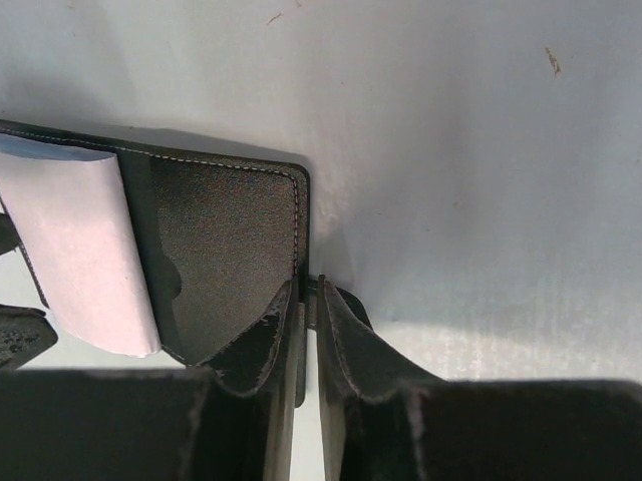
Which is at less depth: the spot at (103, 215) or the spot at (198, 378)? the spot at (198, 378)
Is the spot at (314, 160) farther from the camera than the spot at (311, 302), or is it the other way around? the spot at (311, 302)
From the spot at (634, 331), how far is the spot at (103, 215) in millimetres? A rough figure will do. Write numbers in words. one hundred seventy-seven millimetres
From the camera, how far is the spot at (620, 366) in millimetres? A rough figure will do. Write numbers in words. one hundred twenty-three millimetres
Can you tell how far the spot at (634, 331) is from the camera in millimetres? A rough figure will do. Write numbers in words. one hundred seventeen millimetres
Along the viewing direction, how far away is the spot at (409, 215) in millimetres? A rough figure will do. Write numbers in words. one hundred twenty-seven millimetres
